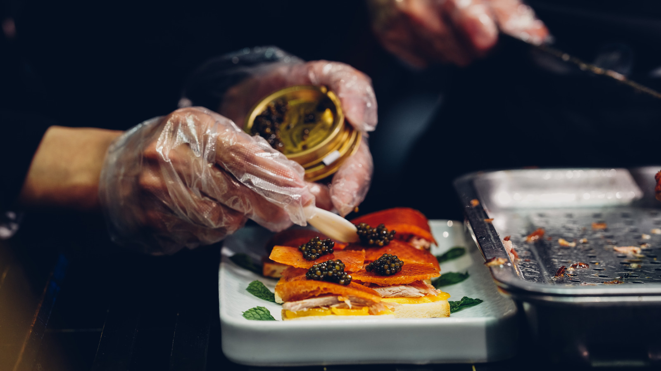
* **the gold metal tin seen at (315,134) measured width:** 8.7 cm
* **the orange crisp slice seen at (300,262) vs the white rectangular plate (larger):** the white rectangular plate
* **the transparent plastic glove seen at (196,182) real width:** 10.7 cm
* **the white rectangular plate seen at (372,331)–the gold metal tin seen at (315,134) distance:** 19.4 cm
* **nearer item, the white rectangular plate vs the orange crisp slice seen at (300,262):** the white rectangular plate
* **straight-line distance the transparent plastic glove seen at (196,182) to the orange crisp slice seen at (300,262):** 10.1 cm
